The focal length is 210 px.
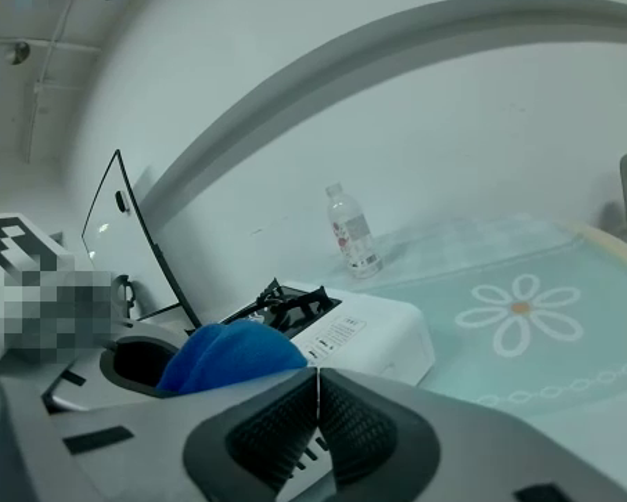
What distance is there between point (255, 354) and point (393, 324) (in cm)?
11.2

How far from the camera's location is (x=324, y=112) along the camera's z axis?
75.0cm

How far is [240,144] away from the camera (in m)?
0.90

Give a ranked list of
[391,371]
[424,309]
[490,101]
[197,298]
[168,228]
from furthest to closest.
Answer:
[197,298], [168,228], [490,101], [424,309], [391,371]

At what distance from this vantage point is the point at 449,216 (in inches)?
28.23

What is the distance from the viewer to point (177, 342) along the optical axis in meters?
0.13

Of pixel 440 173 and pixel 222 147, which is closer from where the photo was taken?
pixel 440 173

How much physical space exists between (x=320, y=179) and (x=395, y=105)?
40.9cm

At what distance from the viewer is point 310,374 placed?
0.320 ft

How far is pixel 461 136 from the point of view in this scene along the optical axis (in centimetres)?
61.6

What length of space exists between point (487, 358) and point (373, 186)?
731 mm

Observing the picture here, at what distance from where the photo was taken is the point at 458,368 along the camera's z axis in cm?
16.3

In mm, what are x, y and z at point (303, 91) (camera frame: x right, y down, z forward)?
(-45, -652, 745)

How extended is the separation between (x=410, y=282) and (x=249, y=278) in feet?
3.08

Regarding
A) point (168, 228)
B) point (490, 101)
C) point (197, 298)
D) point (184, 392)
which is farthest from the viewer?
point (197, 298)

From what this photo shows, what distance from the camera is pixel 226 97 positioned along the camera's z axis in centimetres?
69.6

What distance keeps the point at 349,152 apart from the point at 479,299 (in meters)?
0.71

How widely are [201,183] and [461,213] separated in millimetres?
1240

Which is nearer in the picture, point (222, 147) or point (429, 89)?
point (429, 89)

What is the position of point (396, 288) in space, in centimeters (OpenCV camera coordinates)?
(16.0, 7.1, 38.0)

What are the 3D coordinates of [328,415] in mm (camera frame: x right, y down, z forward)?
(7, 82, 87)

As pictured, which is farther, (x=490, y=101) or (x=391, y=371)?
(x=490, y=101)

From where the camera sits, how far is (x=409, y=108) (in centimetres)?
65.1
